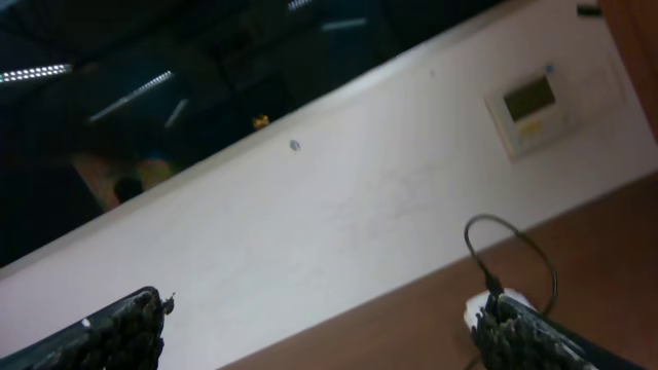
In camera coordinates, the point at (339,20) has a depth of 0.628 metres.
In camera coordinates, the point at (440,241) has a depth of 0.633 metres.
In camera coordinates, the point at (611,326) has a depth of 0.353 metres.
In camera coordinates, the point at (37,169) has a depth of 0.673 metres.
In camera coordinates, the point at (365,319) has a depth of 0.596 metres.
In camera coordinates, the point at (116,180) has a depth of 0.671 metres.
